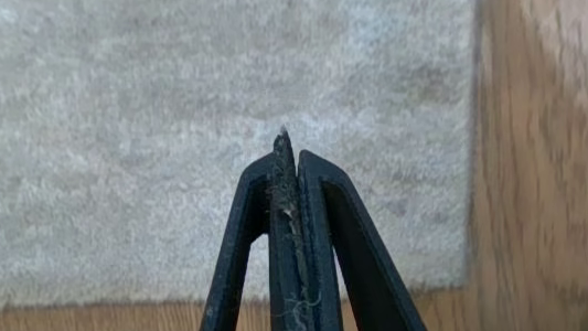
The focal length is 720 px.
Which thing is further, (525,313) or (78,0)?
(525,313)

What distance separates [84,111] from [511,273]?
33.3cm

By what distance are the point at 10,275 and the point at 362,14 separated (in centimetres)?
31.6

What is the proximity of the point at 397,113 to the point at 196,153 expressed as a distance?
0.142 meters

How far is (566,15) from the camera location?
0.516 metres

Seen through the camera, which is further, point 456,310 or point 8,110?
point 456,310

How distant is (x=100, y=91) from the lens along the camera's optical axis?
0.501 metres

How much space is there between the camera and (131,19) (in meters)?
0.495

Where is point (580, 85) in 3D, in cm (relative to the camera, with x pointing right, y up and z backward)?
(19.9, 5.4, -52.4)

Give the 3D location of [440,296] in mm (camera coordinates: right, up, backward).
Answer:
(109, -99, -544)

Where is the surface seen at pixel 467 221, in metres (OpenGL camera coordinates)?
(0.123, -0.041, -0.525)

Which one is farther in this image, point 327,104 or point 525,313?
point 525,313

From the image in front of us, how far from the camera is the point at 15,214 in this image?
0.512m

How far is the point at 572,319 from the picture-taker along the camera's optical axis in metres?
0.550

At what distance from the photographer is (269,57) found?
19.65 inches

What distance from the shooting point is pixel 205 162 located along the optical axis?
1.667ft

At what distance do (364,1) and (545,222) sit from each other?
0.208m

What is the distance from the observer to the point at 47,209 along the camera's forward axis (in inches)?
20.14

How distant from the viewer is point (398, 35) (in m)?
0.496

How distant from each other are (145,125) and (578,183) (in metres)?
0.313

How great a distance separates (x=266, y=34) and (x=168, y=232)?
0.156 metres
